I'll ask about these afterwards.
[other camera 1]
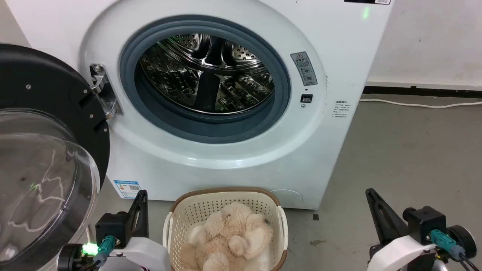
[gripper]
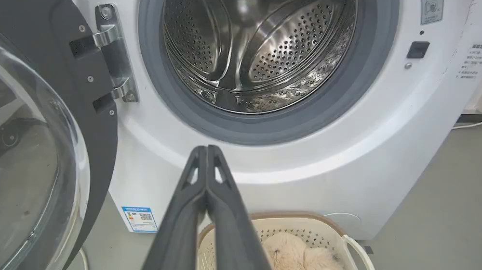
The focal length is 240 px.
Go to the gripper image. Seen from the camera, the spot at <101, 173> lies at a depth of 31.8 centimetres.
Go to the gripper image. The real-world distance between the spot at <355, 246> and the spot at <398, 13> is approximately 37.5 centimetres.
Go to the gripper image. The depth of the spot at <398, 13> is 30.8 centimetres.
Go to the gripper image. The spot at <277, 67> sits 43.6 centimetres from the camera.
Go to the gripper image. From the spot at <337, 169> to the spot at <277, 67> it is 21.2 centimetres.
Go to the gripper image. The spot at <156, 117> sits 38.8 centimetres from the camera.
